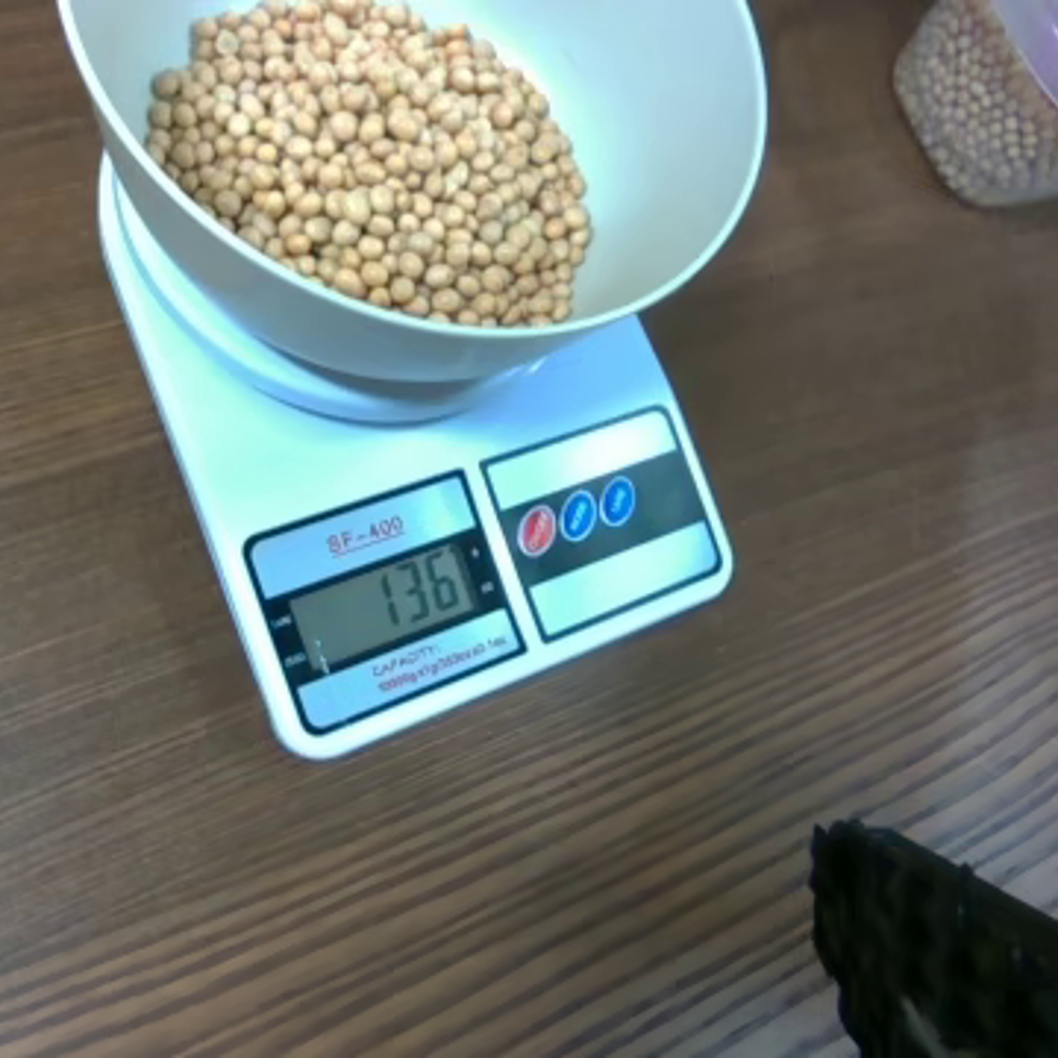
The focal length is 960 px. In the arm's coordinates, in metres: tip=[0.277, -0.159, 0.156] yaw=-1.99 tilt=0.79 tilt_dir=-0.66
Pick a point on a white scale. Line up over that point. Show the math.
White scale: pixel (462, 527)
Where the gripper would land: (242, 845)
Error right in the image ≈ 0.055 m
Error up in the image ≈ 0.086 m
Image right, in the arm's axes = (cos(yaw), sin(yaw)) = (cos(-1.99), sin(-1.99)) = (-0.407, -0.913)
Image up, in the arm's axes = (-sin(yaw), cos(yaw)) = (0.913, -0.407)
Move = error right × image right + error up × image up = 0.055 × (-0.407, -0.913) + 0.086 × (0.913, -0.407) = (0.056, -0.085) m
Goal = tip + move = (0.277, -0.159) + (0.056, -0.085) = (0.333, -0.244) m
Length of the move = √(0.056² + (-0.085)²) = 0.102 m
Already lined up (within 0.02 m)? 0.102 ≥ 0.02, so no
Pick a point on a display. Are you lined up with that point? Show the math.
Display: pixel (409, 592)
Where the gripper would land: (242, 845)
Error right in the image ≈ 0.039 m
Error up in the image ≈ 0.067 m
Image right, in the arm's axes = (cos(yaw), sin(yaw)) = (cos(-1.99), sin(-1.99)) = (-0.407, -0.913)
Image up, in the arm's axes = (-sin(yaw), cos(yaw)) = (0.913, -0.407)
Move = error right × image right + error up × image up = 0.039 × (-0.407, -0.913) + 0.067 × (0.913, -0.407) = (0.045, -0.063) m
Goal = tip + move = (0.277, -0.159) + (0.045, -0.063) = (0.322, -0.222) m
Length of the move = √(0.045² + (-0.063)²) = 0.077 m
Lined up (within 0.02 m)? 0.077 ≥ 0.02, so no
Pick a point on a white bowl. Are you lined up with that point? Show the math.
White bowl: pixel (645, 69)
Where the gripper would land: (242, 845)
Error right in the image ≈ 0.091 m
Error up in the image ≈ 0.204 m
Image right, in the arm's axes = (cos(yaw), sin(yaw)) = (cos(-1.99), sin(-1.99)) = (-0.407, -0.913)
Image up, in the arm's axes = (-sin(yaw), cos(yaw)) = (0.913, -0.407)
Move = error right × image right + error up × image up = 0.091 × (-0.407, -0.913) + 0.204 × (0.913, -0.407) = (0.149, -0.166) m
Goal = tip + move = (0.277, -0.159) + (0.149, -0.166) = (0.426, -0.325) m
Length of the move = √(0.149² + (-0.166)²) = 0.223 m
Lined up (within 0.02 m)? 0.223 ≥ 0.02, so no
